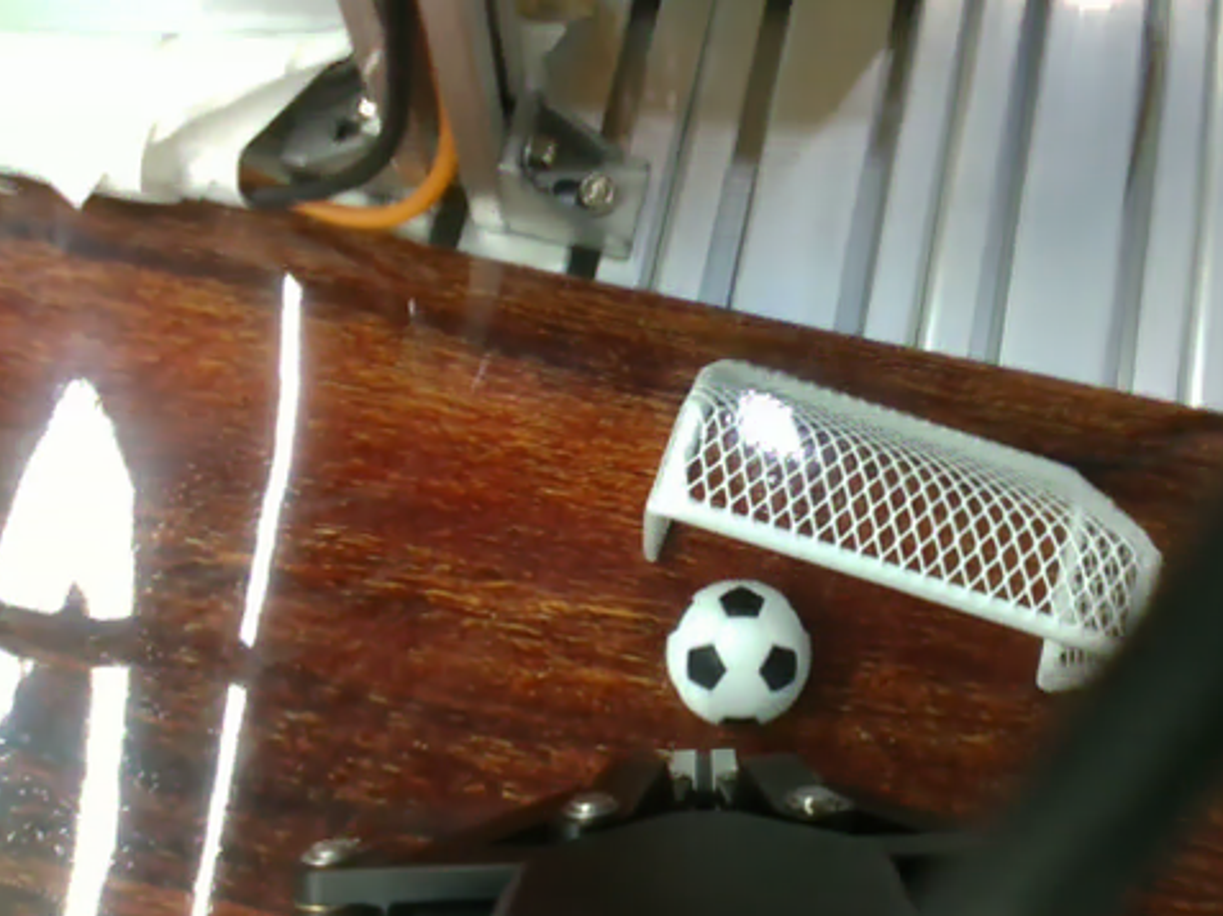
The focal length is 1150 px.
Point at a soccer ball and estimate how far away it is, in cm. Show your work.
Position in the image: (742, 645)
Edge pixels: (667, 651), (808, 651)
Apparent span = 808 − 667 = 141 px
True span ≈ 3.4 cm
Depth = focal length × true span / apparent span = 1150 × 3.4 / 141 = 27.7 cm
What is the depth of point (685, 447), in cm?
25.1
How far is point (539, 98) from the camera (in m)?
0.31
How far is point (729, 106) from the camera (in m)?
0.35
